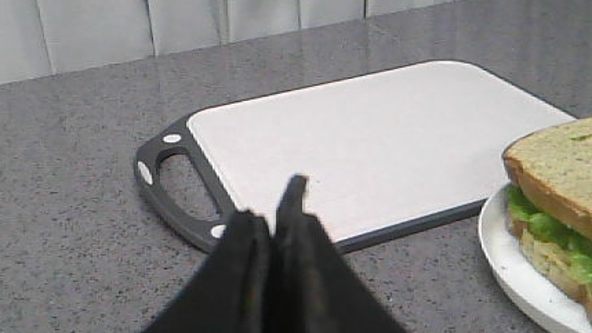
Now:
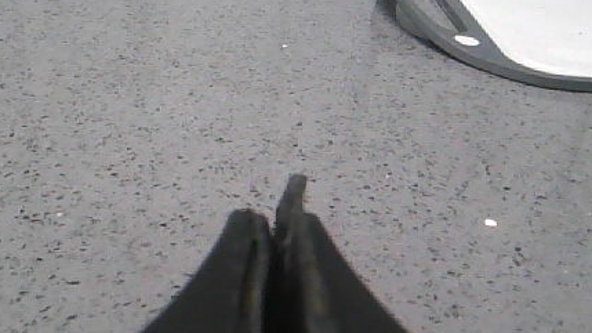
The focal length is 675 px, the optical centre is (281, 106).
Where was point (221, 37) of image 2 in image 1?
out of view
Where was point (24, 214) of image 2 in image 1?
out of view
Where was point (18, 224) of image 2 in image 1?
out of view
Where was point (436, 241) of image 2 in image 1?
out of view
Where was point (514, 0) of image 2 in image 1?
[261, 150]
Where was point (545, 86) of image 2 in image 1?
hidden
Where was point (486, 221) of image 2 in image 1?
out of view
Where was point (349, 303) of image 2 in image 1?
on the gripper
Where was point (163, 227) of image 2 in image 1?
out of view
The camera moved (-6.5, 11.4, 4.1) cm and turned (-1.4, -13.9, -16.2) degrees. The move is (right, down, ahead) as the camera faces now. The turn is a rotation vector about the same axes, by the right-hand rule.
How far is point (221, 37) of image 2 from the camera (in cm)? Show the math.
Same point in image 1: out of view, so can't triangulate
Depth ~ 40.2 cm
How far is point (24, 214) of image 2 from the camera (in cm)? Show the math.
Same point in image 1: out of view, so can't triangulate
Depth ~ 23.7 cm
